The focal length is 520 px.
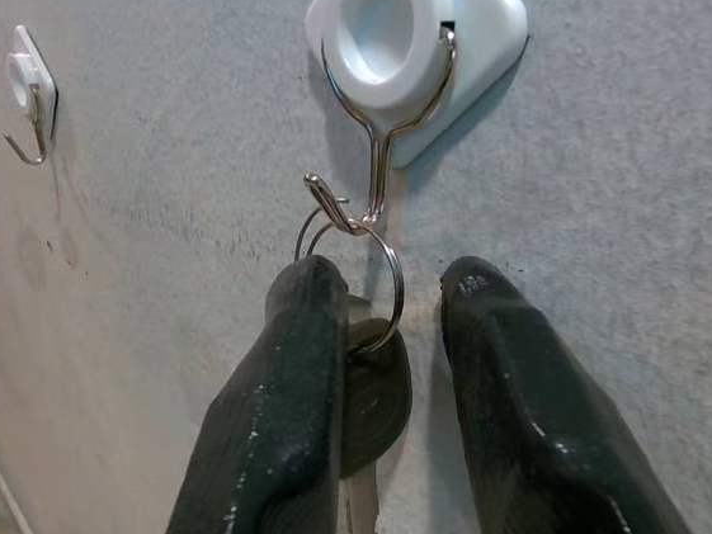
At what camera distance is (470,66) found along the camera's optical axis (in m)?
0.09

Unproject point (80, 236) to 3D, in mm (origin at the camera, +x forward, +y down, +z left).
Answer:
(292, -17, 154)

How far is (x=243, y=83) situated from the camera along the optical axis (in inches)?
5.94

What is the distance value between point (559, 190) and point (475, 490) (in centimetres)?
5.3

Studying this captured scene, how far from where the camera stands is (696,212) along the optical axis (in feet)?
0.25

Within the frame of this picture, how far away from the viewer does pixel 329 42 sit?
0.11 meters

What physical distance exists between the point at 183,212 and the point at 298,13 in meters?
0.10

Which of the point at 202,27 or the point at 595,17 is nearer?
the point at 595,17

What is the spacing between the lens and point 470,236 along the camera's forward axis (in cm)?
10.6

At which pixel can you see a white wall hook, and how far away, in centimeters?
(415, 31), 9.4 centimeters

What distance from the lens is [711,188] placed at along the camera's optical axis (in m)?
0.07

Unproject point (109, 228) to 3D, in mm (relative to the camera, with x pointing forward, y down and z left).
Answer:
(257, -19, 122)

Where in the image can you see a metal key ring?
(375, 265)

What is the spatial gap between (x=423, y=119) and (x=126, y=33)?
150 mm

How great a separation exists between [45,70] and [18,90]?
0.097 ft

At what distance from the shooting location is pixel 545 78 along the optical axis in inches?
3.48

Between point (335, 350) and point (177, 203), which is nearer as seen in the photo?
point (335, 350)

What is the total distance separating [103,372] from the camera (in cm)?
33.2

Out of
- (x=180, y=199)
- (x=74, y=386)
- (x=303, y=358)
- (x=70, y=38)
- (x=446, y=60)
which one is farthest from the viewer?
(x=74, y=386)
